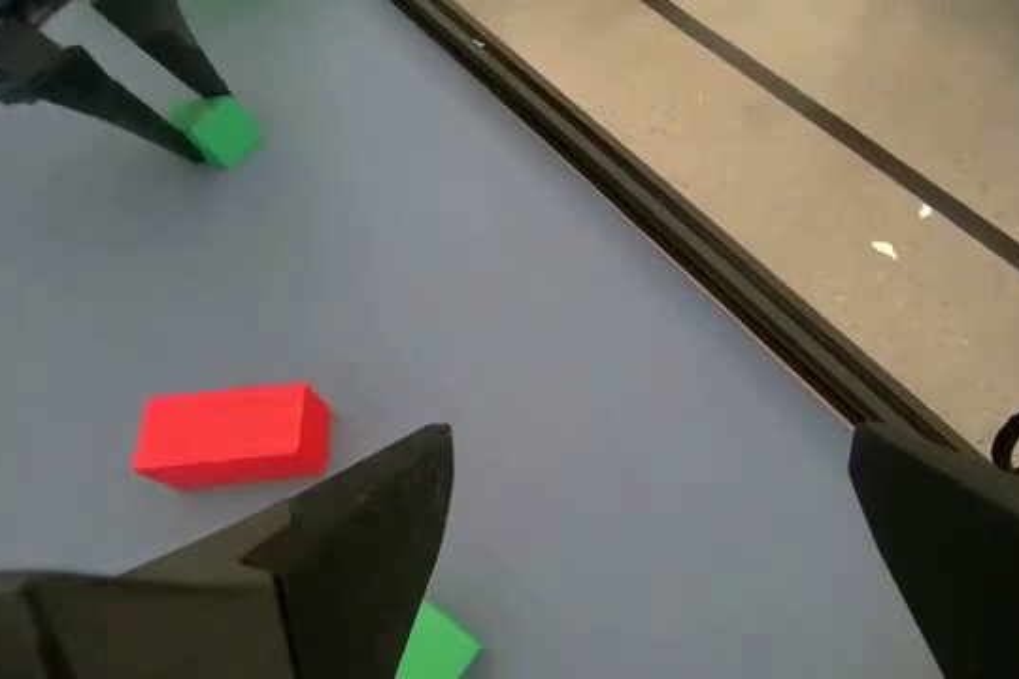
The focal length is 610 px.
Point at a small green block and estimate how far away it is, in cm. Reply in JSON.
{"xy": [216, 121], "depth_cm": 32.3}
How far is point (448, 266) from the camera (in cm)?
30.5
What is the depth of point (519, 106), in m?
0.354
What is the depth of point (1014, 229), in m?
1.439
